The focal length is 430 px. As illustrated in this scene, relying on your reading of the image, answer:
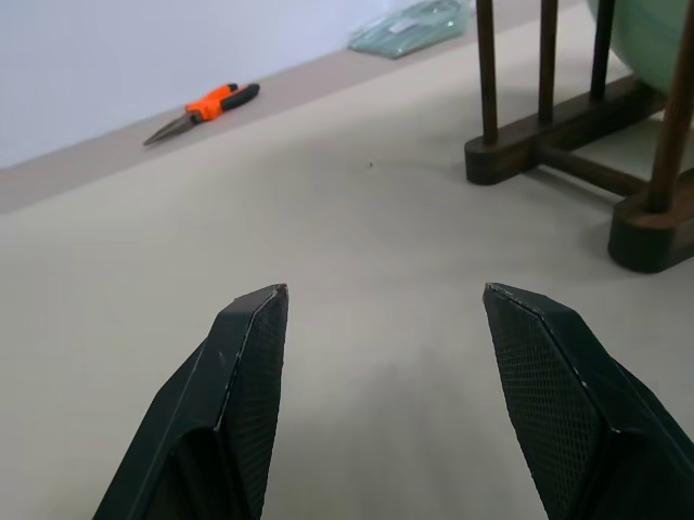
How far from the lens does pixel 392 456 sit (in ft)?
0.365

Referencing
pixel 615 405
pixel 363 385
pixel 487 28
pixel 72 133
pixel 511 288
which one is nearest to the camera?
pixel 615 405

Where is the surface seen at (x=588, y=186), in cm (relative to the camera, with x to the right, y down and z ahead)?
(11.6, -3.6, 20.4)

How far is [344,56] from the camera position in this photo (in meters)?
0.568

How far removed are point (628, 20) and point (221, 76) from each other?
1.556 ft

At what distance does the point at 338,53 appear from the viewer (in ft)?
1.925

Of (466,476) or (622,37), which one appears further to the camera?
(622,37)

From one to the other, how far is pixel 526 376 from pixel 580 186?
0.518 feet

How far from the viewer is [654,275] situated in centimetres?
15.0

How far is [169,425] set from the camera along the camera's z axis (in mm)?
61

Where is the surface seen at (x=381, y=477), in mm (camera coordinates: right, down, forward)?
(9, 54, 107)

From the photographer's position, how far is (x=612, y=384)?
0.064 meters

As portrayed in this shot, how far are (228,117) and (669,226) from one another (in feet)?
1.383

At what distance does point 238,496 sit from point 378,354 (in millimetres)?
81

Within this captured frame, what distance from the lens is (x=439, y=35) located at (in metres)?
0.503

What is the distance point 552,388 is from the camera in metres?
0.071

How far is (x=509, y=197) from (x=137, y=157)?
360 mm

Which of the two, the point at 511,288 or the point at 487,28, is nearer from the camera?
the point at 511,288

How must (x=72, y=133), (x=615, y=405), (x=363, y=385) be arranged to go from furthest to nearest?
(x=72, y=133), (x=363, y=385), (x=615, y=405)

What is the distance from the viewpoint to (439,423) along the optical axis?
0.116m

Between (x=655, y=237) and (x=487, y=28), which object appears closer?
(x=655, y=237)

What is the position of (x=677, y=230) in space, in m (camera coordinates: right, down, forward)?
(0.111, -0.011, 0.142)

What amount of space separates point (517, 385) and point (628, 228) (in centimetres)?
9.8
